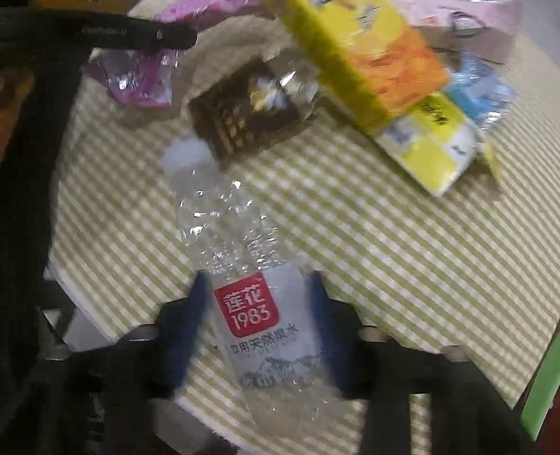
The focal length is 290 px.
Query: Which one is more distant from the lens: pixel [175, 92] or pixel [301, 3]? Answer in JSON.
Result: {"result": "pixel [175, 92]"}
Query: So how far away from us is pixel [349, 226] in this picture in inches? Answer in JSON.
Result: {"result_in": 7}
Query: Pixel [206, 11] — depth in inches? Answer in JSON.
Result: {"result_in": 6}
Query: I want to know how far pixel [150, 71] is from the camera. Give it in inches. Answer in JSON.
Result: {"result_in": 6}
